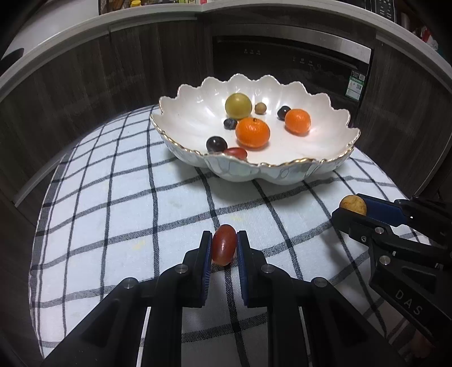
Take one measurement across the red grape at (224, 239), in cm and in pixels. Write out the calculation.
Physical span ≈ 3.2 cm
Endpoints: (219, 266), (228, 224)
Span in the image = √((228 − 219)² + (266 − 224)²) = 43 px
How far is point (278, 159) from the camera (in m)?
0.22
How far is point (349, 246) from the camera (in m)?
0.14
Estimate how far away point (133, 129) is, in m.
0.30
